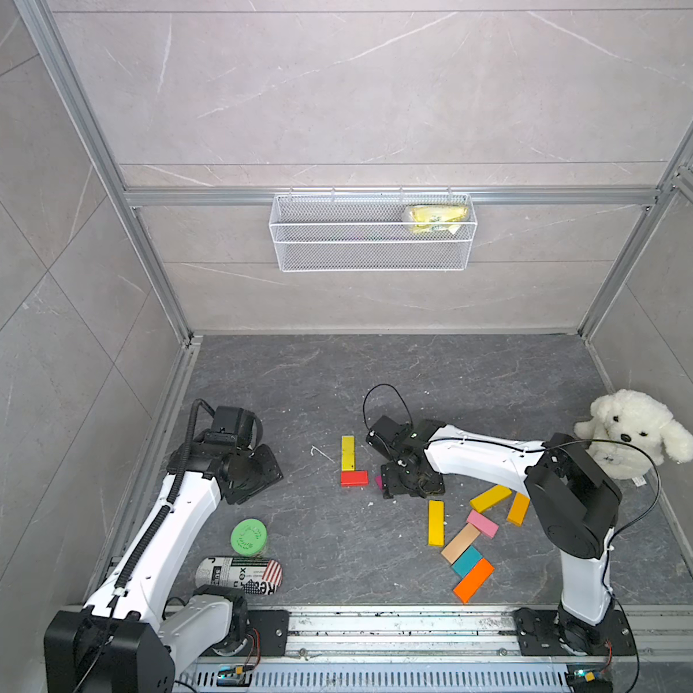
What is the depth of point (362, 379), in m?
1.129
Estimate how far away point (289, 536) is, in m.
0.864
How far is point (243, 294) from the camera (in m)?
1.170
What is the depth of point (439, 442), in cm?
63.0
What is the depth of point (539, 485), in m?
0.490
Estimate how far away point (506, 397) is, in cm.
109.1
